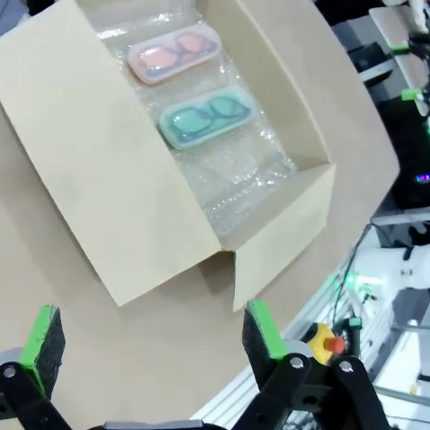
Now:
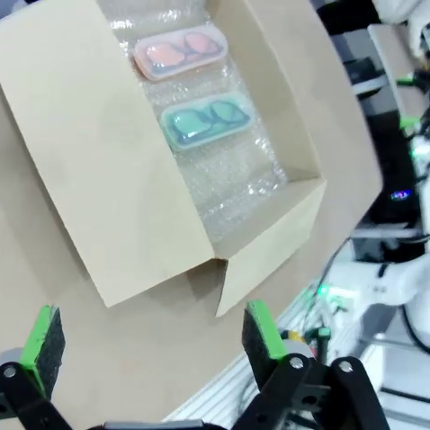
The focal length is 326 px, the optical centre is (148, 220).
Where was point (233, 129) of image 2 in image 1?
[235, 123]
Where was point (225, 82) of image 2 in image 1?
[223, 78]
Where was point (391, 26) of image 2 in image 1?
[393, 7]
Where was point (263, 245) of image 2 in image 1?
[272, 234]
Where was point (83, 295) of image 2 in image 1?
[97, 298]
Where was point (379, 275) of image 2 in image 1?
[404, 260]
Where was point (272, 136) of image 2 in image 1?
[276, 126]
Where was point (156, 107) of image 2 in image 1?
[156, 109]
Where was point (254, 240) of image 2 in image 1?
[261, 230]
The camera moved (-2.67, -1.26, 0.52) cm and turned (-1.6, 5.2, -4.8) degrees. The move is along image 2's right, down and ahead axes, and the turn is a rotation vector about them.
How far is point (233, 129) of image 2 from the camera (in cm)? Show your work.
In image 1: (235, 123)
Lens distortion: too large to triangulate
Estimated depth ≈ 46.0 cm
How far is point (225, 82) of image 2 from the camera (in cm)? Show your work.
In image 1: (223, 78)
Lens distortion: too large to triangulate
Estimated depth ≈ 48.3 cm
